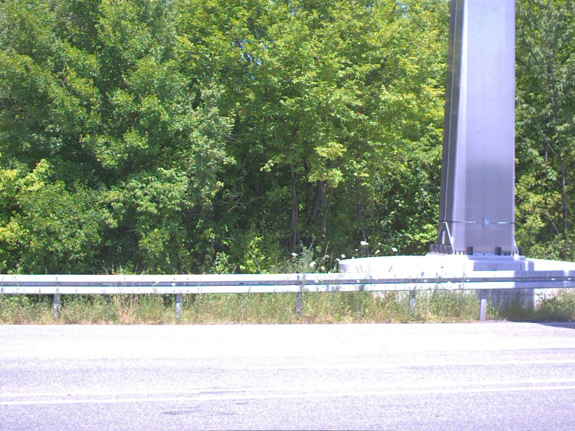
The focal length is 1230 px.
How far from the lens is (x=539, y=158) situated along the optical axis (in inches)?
1131

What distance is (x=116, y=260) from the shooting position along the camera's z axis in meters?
23.2

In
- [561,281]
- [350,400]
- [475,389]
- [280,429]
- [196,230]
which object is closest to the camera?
[280,429]

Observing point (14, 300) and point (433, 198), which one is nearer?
point (14, 300)

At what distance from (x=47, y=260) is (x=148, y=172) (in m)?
3.03

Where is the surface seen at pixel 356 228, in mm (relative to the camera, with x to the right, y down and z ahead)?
(1427, 279, 25575)

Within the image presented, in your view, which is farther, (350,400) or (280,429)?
(350,400)

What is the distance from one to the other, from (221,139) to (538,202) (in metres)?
10.5

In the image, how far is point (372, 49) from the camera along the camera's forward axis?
24.2 meters

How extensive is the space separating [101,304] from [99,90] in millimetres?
3932

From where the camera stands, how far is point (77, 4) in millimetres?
23475

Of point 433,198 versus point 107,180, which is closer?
point 107,180

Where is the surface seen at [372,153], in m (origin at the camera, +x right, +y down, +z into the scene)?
(1.68, -1.23, 24.46)

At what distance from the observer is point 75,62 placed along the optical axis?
22662mm

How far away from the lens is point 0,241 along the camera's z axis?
22.6 m

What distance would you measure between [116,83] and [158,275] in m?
4.23

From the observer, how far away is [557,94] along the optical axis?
29441 millimetres

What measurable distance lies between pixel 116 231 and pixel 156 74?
322 centimetres

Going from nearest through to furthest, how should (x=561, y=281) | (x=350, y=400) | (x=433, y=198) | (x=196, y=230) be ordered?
(x=350, y=400)
(x=561, y=281)
(x=196, y=230)
(x=433, y=198)

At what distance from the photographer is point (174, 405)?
993 cm

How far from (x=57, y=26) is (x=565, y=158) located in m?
12.9

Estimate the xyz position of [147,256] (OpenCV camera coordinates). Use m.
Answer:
(-2.64, 0.77, 23.22)

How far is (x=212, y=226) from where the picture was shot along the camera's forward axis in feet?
78.2
